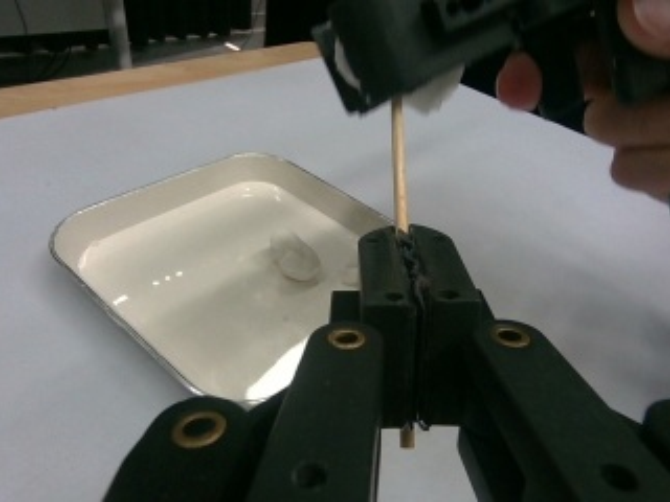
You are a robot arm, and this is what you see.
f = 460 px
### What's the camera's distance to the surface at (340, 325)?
The surface at (340, 325) sits about 7.7 cm away.

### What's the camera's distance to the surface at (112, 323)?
The surface at (112, 323) sits about 21.1 cm away.

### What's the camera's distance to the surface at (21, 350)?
The surface at (21, 350) sits about 19.5 cm away.

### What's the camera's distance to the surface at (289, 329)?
The surface at (289, 329) sits about 22.0 cm away.

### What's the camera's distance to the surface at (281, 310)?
The surface at (281, 310) sits about 22.8 cm away.

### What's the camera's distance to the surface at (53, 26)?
The surface at (53, 26) sits about 144.1 cm away.

